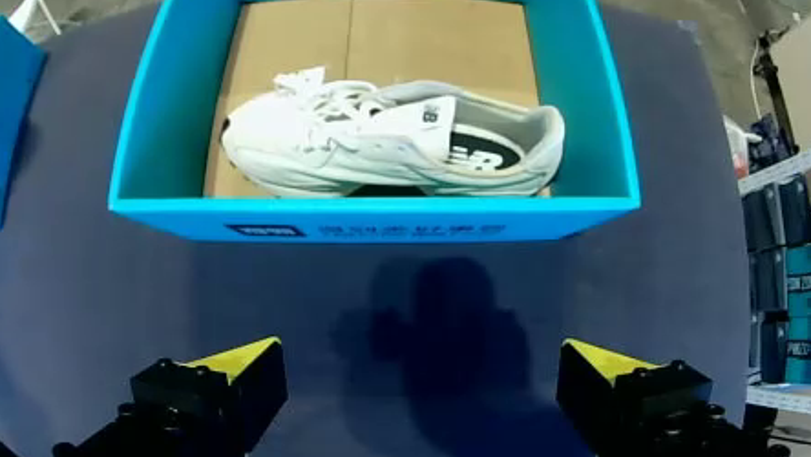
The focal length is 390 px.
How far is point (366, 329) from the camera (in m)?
0.336
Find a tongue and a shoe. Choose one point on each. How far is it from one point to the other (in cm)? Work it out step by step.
Tongue: pixel (424, 121), depth ≈ 26.5 cm
Shoe: pixel (315, 139), depth ≈ 27.8 cm
Difference across the image ≈ 8.3 cm
Depth difference = 27.8 - 26.5 = 1.3 cm
Distance = √(difference across the image² + depth difference²) = √(8.3² + 1.3²) = 8.4 cm
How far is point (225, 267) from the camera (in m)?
0.336
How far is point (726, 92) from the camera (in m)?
1.437
